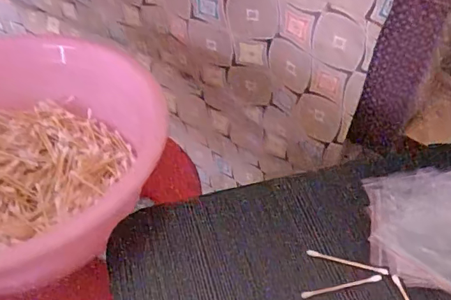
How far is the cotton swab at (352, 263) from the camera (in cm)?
41.2
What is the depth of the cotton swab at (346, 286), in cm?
39.6
